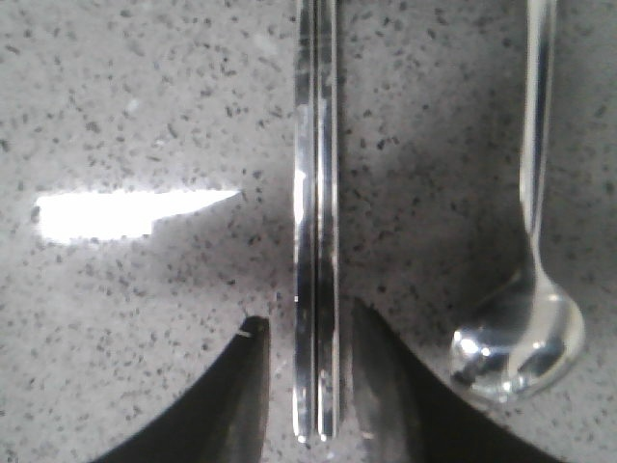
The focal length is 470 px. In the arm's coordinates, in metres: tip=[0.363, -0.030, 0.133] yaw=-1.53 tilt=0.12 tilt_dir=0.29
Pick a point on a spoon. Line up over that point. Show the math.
Spoon: at (523, 338)
Going straight down, the gripper lands at: (318, 312)
Offset right in the picture: about 0.060 m
Offset up in the picture: about -0.008 m
Picture right, in the arm's axes = (cos(yaw), sin(yaw)) = (cos(-1.53), sin(-1.53)) = (0.041, -0.999)
Picture up, in the arm's axes = (-sin(yaw), cos(yaw)) = (0.999, 0.041)
Move = offset right * picture right + offset up * picture up = 0.060 * (0.041, -0.999) + (-0.008) * (0.999, 0.041) = (-0.006, -0.060) m
Target = tip + move = (0.363, -0.030) + (-0.006, -0.060) = (0.357, -0.090) m
Distance to move = sqrt((-0.006)^2 + (-0.060)^2) = 0.060 m
Lined up before moving (within 0.02 m)? 0.060 >= 0.02, so no
